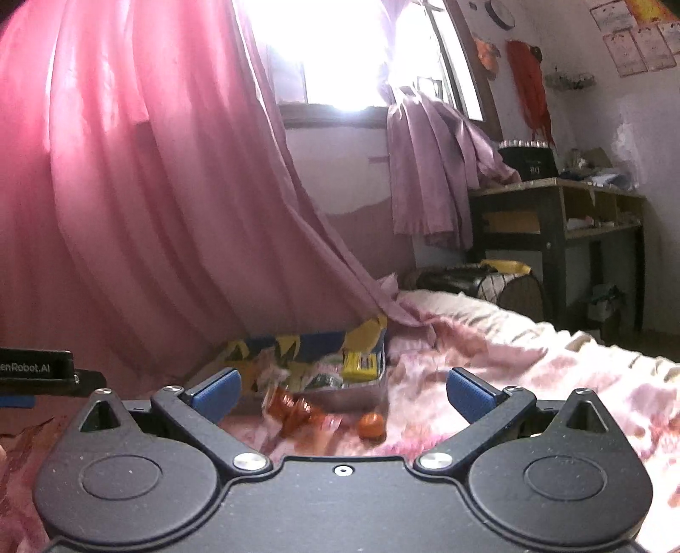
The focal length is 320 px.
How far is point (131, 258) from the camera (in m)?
0.553
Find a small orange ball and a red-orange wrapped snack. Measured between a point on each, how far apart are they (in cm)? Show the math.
Small orange ball: at (371, 425), depth: about 35.9 cm
Red-orange wrapped snack: at (297, 410), depth: about 38.0 cm
Difference in the image plane: about 9.2 cm
Depth difference = 38.0 - 35.9 = 2.1 cm
Distance = sqrt(difference in the image plane^2 + depth difference^2) = sqrt(9.2^2 + 2.1^2) = 9.4 cm
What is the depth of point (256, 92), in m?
0.538
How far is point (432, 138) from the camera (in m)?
0.826
